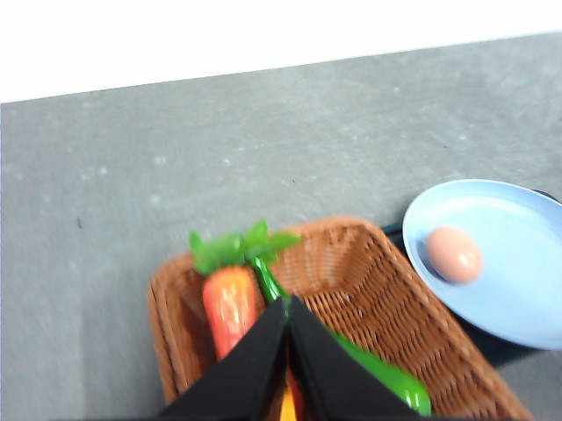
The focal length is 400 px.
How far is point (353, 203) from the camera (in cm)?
46.7
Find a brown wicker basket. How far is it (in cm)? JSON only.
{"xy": [346, 269], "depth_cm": 36.4}
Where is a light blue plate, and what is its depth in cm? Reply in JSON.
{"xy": [514, 223], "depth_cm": 45.2}
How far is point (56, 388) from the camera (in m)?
0.299
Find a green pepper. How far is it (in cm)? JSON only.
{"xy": [407, 386], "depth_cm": 26.7}
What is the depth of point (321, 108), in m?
0.622
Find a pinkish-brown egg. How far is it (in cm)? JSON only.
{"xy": [453, 253], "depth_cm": 37.5}
